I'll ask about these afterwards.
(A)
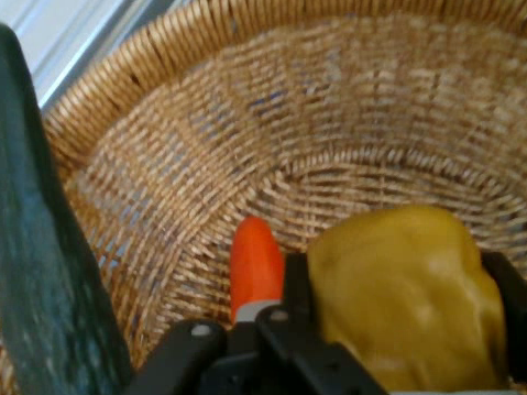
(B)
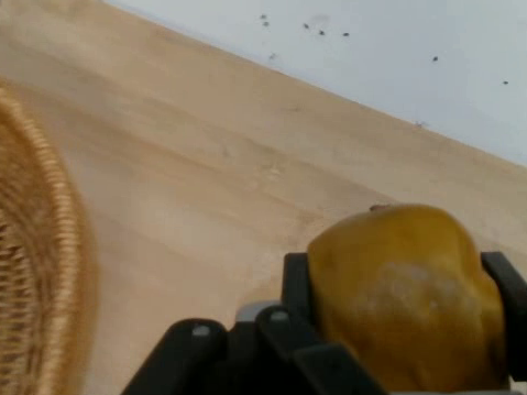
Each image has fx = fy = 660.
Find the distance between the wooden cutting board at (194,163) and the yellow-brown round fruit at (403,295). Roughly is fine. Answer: approximately 24 centimeters
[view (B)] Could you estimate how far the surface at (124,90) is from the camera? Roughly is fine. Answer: approximately 39 centimeters
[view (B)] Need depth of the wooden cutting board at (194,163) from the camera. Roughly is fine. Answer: approximately 37 centimeters
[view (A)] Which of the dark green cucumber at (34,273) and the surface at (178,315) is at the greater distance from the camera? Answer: the surface at (178,315)
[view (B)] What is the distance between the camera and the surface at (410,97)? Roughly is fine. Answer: approximately 39 centimeters
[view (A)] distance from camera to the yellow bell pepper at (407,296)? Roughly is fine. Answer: approximately 15 centimeters
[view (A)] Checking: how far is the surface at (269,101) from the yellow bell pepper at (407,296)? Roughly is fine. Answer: approximately 13 centimeters
